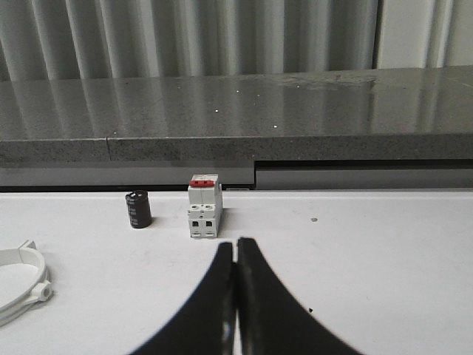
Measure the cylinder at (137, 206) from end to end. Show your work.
Actual span: about 5.2 cm
Edges: (135, 191), (141, 227)
Span in pixels = sqrt((141 - 135)^2 + (227 - 191)^2) = 36 px
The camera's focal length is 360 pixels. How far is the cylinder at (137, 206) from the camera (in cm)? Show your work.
Depth = focal length * actual span / span in pixels = 360 * 5.2 / 36 = 52.0 cm
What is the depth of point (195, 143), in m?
0.57
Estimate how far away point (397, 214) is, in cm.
51.7
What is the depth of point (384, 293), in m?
0.38
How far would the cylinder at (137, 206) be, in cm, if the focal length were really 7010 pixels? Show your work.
Depth = focal length * actual span / span in pixels = 7010 * 5.2 / 36 = 1012.6 cm
